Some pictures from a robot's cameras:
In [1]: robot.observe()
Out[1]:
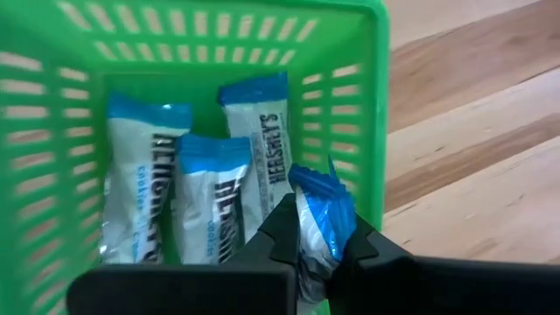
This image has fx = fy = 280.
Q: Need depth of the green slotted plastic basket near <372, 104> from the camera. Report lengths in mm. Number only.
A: 93
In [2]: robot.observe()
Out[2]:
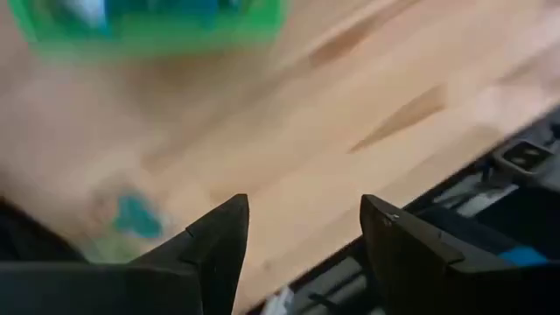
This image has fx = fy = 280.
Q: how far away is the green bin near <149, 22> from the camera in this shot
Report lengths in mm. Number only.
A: 136
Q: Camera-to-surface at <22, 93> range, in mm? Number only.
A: 170
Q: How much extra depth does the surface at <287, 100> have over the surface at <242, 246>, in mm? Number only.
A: 138
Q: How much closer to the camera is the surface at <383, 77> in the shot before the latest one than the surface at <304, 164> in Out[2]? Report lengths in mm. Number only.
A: 182
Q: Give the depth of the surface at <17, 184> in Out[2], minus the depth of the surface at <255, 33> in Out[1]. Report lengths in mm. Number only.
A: 91
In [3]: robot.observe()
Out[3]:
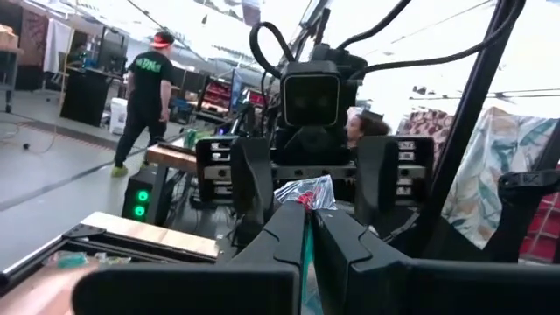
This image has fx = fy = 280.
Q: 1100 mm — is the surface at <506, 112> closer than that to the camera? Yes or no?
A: No
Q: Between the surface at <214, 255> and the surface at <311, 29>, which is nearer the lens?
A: surface at <214, 255>
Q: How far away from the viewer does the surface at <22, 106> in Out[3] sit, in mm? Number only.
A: 4568
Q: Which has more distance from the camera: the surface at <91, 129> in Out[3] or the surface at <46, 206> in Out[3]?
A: surface at <91, 129> in Out[3]
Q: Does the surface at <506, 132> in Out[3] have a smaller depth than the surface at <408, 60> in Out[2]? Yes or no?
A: No
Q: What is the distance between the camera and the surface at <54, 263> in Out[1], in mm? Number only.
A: 95
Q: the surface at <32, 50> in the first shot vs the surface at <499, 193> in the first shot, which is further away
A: surface at <499, 193> in the first shot
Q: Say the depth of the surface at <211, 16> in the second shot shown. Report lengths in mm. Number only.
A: 146
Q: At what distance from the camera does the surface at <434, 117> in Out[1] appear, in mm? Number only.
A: 165
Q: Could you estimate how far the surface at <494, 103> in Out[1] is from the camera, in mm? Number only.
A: 175
